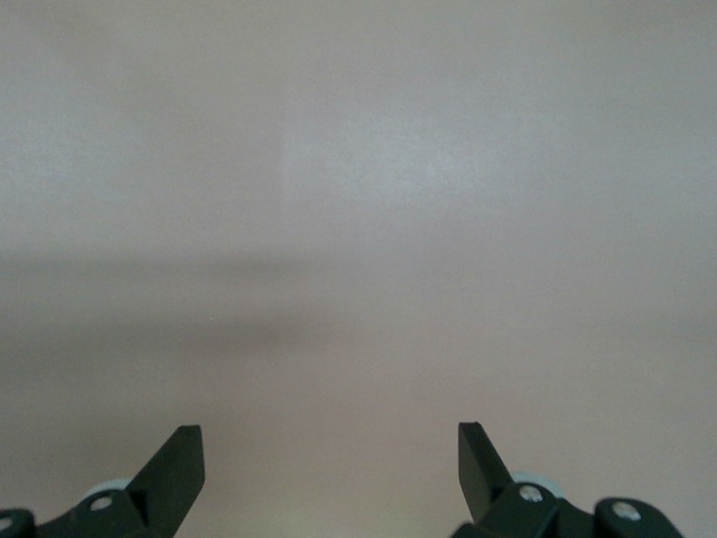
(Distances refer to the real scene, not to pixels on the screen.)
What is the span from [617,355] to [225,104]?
2.208 ft

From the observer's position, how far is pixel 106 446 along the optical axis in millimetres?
632

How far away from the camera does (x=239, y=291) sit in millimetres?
610

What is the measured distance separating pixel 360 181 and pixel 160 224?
0.279 m

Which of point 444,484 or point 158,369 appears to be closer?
point 158,369

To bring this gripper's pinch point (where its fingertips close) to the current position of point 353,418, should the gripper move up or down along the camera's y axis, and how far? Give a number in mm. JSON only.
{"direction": "down", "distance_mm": 161}

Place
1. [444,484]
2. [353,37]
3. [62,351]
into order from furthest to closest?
1. [444,484]
2. [62,351]
3. [353,37]

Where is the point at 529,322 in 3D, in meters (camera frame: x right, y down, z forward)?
(0.248, 0.076, 0.638)

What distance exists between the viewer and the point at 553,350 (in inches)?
25.46

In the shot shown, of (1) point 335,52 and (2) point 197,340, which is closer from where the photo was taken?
(1) point 335,52

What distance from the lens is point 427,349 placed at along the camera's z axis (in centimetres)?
63.7

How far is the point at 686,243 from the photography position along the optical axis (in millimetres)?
634

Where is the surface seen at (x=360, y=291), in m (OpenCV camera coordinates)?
(-0.002, 0.030, 0.619)

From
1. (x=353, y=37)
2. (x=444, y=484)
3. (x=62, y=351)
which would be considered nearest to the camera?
(x=353, y=37)

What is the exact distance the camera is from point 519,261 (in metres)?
0.624

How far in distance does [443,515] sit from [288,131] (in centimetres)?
62.4

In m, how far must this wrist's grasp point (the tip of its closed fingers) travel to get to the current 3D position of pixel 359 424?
0.514

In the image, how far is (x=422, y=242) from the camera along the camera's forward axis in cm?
61.2

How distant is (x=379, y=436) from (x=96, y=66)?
2.105 ft

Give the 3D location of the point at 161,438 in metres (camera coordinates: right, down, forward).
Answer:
(-0.295, 0.248, 0.635)

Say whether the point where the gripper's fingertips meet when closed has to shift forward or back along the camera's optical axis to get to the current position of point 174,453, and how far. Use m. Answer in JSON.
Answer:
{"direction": "back", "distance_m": 0.034}

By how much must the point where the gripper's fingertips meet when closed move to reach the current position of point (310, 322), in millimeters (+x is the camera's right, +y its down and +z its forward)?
(-61, 14, 458)

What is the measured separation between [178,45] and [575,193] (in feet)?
1.882

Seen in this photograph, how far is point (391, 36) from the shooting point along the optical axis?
0.569 m

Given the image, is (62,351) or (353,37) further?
(62,351)

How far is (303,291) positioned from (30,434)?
44.7 centimetres

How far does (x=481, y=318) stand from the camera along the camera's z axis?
63.3 cm
